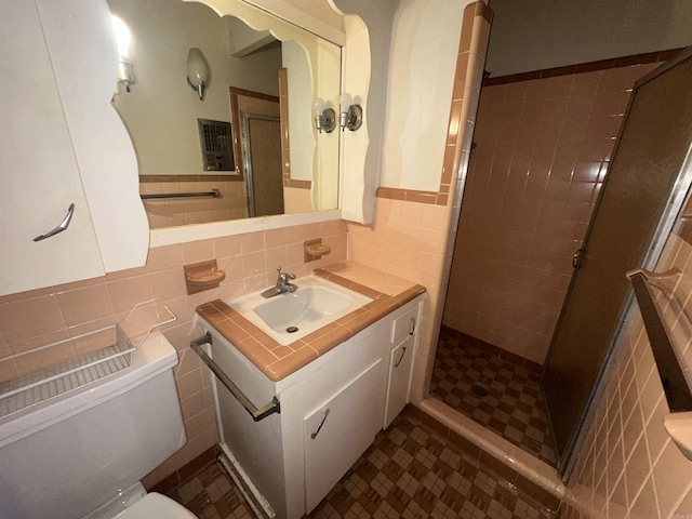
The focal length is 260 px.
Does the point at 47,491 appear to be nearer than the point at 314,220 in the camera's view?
Yes

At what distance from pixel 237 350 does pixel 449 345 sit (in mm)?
1806

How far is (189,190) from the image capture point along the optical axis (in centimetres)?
136

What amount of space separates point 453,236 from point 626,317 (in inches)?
24.5

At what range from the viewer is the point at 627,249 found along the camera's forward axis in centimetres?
94

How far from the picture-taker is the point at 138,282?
2.87ft

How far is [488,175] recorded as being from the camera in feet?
6.04

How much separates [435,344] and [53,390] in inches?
56.7

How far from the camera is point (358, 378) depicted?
3.43 feet

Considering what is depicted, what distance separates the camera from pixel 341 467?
112cm

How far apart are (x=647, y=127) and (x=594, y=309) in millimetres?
746

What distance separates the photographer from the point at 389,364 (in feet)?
4.09

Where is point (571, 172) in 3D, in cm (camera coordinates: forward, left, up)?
(153, -131, 51)

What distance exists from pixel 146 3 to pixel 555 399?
8.89 ft

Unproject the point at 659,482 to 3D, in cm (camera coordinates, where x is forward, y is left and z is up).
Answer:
(46, -55, -39)

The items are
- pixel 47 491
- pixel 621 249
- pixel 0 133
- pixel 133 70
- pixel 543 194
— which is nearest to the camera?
pixel 0 133

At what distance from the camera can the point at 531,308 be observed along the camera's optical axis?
1823mm

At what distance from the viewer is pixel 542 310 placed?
1.78 metres

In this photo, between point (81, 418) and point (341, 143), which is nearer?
point (81, 418)

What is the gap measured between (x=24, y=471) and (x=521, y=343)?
2407 millimetres

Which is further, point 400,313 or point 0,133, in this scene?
point 400,313

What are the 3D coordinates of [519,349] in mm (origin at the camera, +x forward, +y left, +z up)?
(1931, -1272, -662)

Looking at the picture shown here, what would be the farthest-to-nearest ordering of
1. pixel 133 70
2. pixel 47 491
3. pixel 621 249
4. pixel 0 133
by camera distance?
1. pixel 133 70
2. pixel 621 249
3. pixel 47 491
4. pixel 0 133
